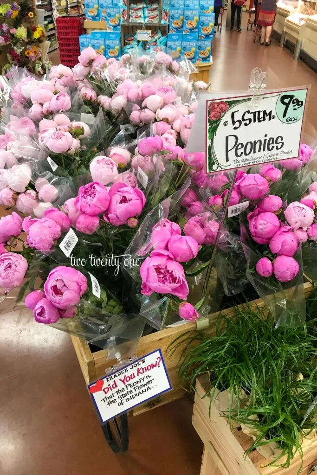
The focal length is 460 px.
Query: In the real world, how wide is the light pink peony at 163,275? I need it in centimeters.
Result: 9.7 cm
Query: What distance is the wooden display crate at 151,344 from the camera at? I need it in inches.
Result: 49.8 in
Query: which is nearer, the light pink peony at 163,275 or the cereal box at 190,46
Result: the light pink peony
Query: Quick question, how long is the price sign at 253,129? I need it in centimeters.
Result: 23.8 cm
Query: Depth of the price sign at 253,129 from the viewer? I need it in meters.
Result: 1.064 m
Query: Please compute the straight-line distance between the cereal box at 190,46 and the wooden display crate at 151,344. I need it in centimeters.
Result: 360.5 cm
